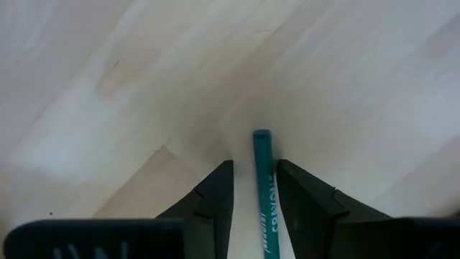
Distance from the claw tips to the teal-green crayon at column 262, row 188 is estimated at 0.3 in.
